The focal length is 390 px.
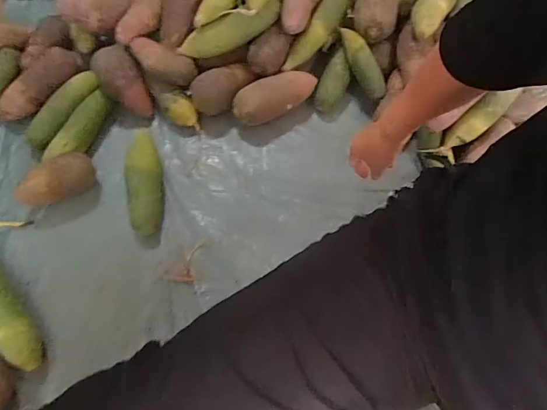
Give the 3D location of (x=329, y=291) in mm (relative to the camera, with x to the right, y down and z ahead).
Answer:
(53, 82, 364)

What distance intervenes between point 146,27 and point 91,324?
22.15 inches

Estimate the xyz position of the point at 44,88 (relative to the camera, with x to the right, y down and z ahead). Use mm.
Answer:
(-446, -227, 750)

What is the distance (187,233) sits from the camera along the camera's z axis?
698 mm

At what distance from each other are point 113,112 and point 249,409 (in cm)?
63.0

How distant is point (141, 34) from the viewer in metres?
0.752

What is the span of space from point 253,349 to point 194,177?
461 mm

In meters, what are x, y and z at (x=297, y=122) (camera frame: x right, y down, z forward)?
(0.050, -0.171, 0.792)

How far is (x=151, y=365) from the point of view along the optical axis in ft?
1.136

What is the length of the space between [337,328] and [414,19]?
0.616 m

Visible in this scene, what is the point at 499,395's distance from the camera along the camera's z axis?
0.900ft

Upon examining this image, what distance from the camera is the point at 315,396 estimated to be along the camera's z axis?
13.28 inches

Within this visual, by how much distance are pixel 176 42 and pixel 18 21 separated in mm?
379

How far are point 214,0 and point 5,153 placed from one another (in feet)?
1.615

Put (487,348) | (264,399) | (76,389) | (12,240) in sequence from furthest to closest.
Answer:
(12,240)
(76,389)
(264,399)
(487,348)

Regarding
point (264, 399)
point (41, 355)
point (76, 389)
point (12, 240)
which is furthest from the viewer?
point (12, 240)

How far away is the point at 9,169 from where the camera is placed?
2.429 feet

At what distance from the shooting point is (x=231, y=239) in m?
0.697

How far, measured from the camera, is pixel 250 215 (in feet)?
2.343

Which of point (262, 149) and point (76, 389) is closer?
point (76, 389)

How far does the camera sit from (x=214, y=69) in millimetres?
733

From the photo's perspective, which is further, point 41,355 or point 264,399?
point 41,355

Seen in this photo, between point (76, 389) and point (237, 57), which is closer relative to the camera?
point (76, 389)
